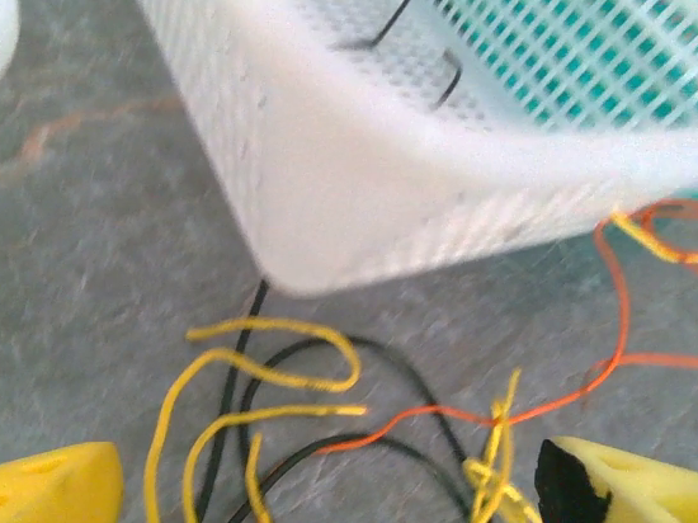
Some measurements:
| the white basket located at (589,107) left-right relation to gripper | Right |
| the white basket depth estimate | 27cm |
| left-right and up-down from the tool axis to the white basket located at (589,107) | Right: 14cm; up: 4cm |
